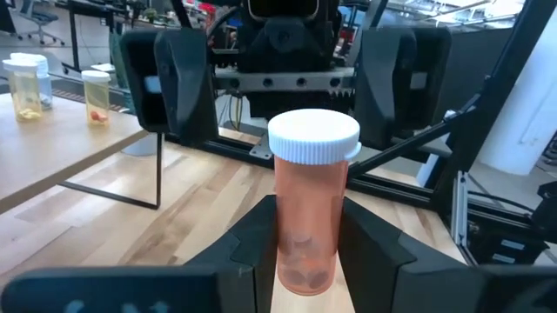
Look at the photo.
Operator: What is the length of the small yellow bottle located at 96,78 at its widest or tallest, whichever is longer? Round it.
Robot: It comes to about 0.06 m.
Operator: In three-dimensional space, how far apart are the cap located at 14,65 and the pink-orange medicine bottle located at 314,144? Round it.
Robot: It comes to 0.37 m.
